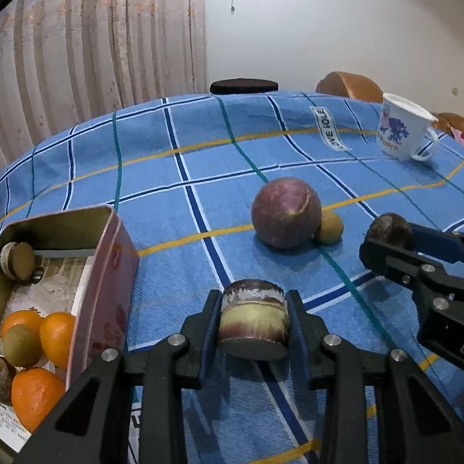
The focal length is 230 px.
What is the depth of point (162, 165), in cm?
24.9
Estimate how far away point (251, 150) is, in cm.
27.5
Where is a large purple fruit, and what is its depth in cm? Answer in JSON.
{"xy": [287, 206], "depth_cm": 13.9}
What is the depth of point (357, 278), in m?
0.150
